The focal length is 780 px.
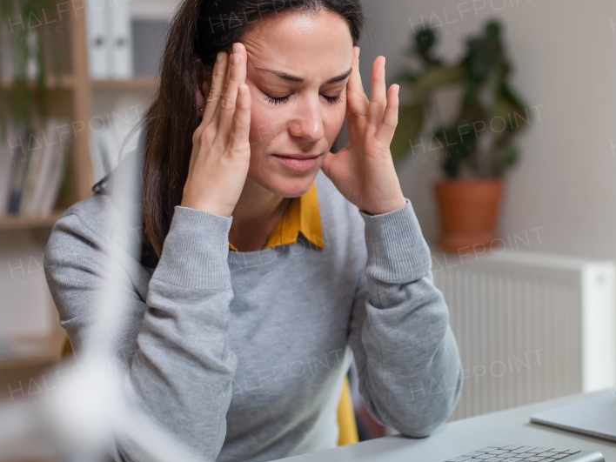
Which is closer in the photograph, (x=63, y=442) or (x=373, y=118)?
(x=63, y=442)

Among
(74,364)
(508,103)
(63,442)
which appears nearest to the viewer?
(63,442)

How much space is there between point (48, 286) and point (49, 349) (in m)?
0.09

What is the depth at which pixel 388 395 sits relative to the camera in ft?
2.52

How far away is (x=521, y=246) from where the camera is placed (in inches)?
67.1

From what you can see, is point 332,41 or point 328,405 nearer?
point 332,41

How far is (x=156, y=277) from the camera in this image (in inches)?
26.8

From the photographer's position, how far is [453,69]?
165 cm

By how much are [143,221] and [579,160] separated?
109cm

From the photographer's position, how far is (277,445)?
844mm

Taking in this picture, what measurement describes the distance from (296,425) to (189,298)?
9.4 inches

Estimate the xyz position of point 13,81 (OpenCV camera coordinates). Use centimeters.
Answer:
(-66, -34, 184)

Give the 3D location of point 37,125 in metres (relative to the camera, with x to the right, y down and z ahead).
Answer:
(-0.59, -0.24, 1.81)

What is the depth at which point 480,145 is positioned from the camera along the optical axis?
1.69m

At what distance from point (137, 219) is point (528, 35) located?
3.82 ft

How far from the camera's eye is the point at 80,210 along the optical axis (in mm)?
751

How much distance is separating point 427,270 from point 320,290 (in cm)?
13

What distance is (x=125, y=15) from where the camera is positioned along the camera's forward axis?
1.99m

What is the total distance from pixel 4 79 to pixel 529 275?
4.05 feet

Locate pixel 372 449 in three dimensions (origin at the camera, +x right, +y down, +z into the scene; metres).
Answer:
(0.06, 0.20, 0.72)

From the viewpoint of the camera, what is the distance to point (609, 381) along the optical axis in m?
1.46

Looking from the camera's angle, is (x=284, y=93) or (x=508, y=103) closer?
(x=284, y=93)

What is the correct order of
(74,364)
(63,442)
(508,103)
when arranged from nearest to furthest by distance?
(63,442) < (74,364) < (508,103)
